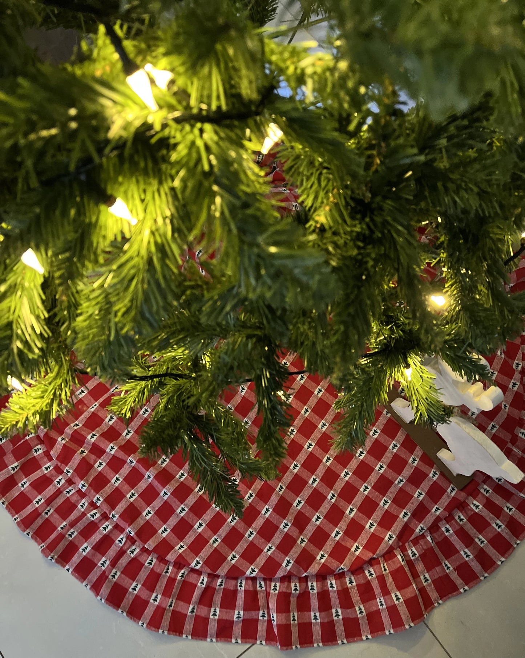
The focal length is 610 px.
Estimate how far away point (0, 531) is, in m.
0.910
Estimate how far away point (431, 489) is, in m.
0.905
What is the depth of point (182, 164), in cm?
31.7
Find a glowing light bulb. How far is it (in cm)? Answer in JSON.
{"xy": [142, 87], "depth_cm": 30.5}
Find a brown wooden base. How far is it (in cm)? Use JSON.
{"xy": [427, 442], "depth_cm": 91.7}
